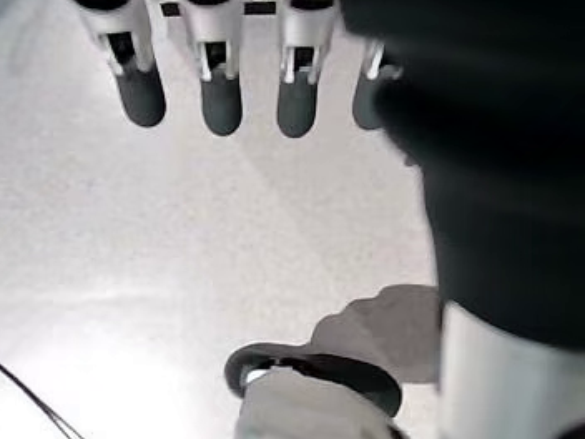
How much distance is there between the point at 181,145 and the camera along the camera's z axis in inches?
25.12

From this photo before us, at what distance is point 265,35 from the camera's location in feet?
2.260

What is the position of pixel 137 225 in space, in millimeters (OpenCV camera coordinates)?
(-186, 7, 602)

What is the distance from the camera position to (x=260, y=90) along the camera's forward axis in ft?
2.179

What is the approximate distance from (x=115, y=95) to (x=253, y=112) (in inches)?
6.93

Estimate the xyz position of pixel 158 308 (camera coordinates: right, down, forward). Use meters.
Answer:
(-0.155, 0.102, 0.568)

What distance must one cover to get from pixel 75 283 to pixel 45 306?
0.142ft

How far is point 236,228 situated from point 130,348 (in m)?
0.186

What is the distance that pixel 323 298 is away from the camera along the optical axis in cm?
57.7

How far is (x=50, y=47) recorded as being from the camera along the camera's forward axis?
682 mm

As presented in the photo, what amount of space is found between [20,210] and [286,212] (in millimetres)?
323

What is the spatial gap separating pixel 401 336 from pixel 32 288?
43.1cm

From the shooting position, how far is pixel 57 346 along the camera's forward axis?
551 mm

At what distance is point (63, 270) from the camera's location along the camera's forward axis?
1.909ft

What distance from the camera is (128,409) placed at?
0.527 m

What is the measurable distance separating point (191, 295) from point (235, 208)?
0.382 feet

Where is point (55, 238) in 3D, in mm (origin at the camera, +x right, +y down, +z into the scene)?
(-284, 23, 595)

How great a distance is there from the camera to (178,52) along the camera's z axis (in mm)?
681
